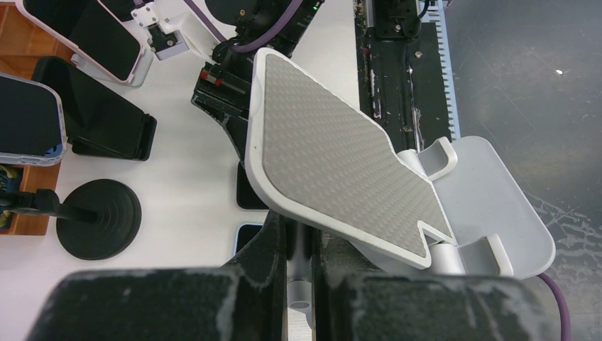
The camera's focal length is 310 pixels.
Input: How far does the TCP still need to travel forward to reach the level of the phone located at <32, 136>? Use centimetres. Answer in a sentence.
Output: Projected onto the approach axis, the distance from the fingertips to the phone located at <32, 136> comes to 8 centimetres.
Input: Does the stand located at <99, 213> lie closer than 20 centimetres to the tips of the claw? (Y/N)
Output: N
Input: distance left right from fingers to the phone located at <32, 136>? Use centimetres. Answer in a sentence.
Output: I need to move sideways to line up with the phone located at <32, 136>, and the move is 20 centimetres left.
